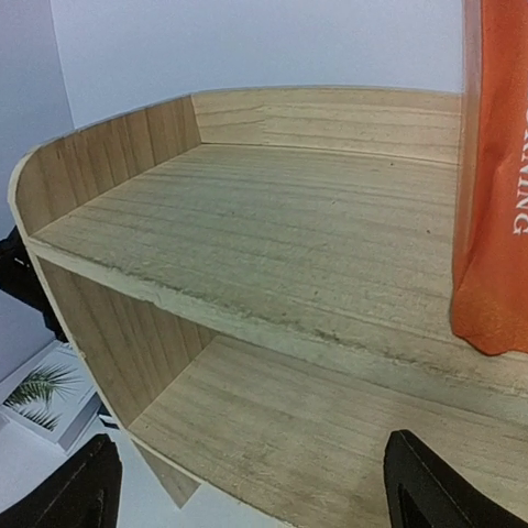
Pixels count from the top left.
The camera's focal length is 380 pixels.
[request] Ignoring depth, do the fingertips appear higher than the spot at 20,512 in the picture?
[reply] Yes
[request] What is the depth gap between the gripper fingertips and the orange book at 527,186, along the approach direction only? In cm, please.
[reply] ~1.5 centimetres
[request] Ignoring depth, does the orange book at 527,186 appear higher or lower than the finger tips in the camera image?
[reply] Higher
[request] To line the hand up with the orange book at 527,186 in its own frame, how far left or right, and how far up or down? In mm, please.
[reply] Right by 68 millimetres, then up by 72 millimetres
